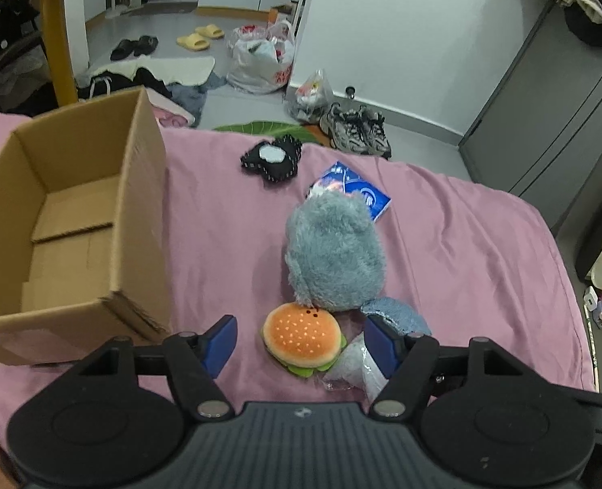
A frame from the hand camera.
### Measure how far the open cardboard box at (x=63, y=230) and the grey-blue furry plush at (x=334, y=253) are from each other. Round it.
25 cm

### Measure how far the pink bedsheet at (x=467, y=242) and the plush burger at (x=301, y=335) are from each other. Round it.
24 cm

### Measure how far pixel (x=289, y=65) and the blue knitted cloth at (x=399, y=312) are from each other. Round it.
121 cm

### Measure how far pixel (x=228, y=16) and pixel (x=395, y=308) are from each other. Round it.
245 cm

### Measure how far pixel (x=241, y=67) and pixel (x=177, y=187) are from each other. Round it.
107 cm

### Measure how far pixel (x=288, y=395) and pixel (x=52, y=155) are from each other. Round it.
31 cm

